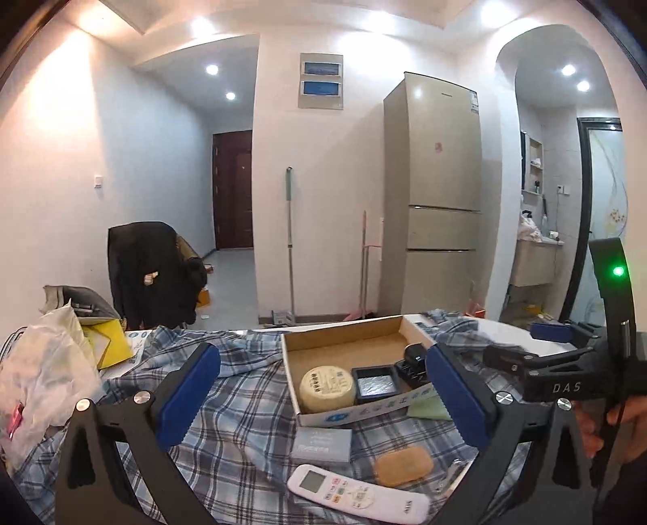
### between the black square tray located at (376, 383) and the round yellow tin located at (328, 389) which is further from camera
The black square tray

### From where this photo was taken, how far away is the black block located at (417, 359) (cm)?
33.1 centimeters

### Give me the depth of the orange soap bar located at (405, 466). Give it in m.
0.196 meters

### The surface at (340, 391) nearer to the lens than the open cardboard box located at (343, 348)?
Yep

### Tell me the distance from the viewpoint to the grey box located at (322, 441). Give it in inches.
9.3 inches

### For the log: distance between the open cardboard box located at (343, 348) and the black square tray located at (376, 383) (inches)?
4.5 inches

